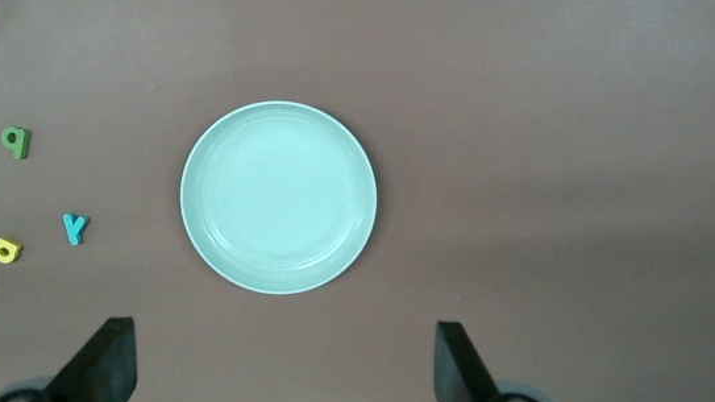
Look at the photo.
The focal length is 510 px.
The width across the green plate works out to 199 mm.
